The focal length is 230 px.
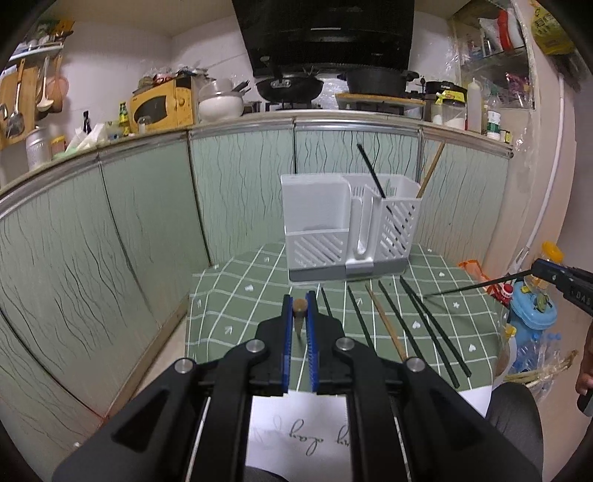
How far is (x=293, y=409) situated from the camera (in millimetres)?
215

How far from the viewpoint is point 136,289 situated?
61.6 centimetres

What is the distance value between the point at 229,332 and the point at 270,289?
0.383ft

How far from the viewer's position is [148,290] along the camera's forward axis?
0.669 meters

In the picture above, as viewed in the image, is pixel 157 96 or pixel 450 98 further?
pixel 157 96

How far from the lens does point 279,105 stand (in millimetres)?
968

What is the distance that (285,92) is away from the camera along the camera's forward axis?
2.722ft

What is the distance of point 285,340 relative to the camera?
8.1 centimetres

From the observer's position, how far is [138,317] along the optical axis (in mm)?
614

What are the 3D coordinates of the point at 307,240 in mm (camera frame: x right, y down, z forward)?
(16, -11, 366)

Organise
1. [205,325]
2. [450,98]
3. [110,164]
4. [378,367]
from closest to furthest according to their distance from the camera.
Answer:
[378,367]
[205,325]
[110,164]
[450,98]

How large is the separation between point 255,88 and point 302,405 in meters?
1.463

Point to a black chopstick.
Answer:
(478,285)

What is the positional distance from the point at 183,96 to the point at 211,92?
32.5cm

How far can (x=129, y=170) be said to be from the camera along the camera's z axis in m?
0.538

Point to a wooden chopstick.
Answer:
[299, 309]

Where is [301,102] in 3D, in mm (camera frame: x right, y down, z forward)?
(20, -682, 924)

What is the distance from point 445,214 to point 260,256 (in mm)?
710

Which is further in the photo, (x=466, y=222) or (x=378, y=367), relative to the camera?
(x=466, y=222)
